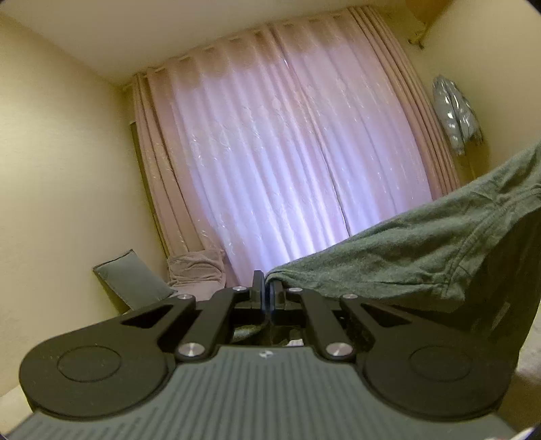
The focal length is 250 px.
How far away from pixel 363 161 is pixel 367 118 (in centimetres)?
30.0

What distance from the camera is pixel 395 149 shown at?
1.469 m

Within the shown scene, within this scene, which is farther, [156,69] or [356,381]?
[156,69]

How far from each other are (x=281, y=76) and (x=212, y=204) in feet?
3.210

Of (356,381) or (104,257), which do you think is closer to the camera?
(356,381)

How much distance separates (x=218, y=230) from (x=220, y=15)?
150.7 cm

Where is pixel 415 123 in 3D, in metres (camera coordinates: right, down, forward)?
(0.994, -0.696, 1.428)

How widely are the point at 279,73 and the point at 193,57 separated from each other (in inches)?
26.93

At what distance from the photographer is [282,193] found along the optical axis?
61.56 inches

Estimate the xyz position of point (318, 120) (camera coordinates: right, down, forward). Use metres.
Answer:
(0.311, -0.672, 1.504)

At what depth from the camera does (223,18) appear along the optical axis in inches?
51.46

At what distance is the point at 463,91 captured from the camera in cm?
125.0

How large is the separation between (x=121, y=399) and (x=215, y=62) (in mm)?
1968

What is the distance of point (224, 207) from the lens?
1598 mm

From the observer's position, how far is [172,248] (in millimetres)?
1673

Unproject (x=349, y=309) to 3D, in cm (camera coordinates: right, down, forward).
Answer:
(2.8, 3.0, 8.4)

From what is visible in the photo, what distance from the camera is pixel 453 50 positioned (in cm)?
115.3

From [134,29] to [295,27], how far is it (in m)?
1.151

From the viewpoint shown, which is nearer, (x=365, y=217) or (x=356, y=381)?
(x=356, y=381)

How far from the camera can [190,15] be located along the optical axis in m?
1.191

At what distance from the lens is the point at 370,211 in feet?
5.012
